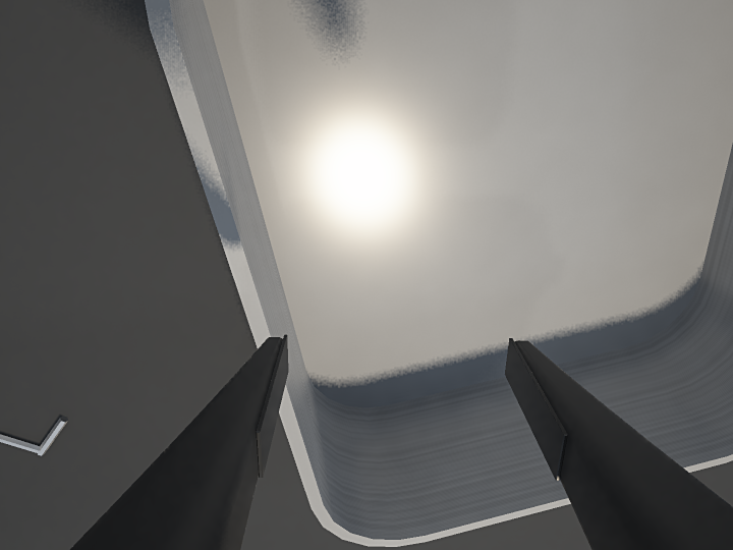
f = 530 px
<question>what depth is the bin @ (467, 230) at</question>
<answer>Looking through the camera, the bin @ (467, 230) is about 0.26 m away.</answer>
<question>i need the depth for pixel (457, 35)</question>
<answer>Along the camera's viewing axis, pixel (457, 35) is 0.21 m out.</answer>
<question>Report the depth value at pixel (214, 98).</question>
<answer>The image puts pixel (214, 98) at a depth of 0.16 m.</answer>
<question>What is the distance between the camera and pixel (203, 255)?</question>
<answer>Seen from the camera, pixel (203, 255) lies at a depth of 0.24 m.</answer>
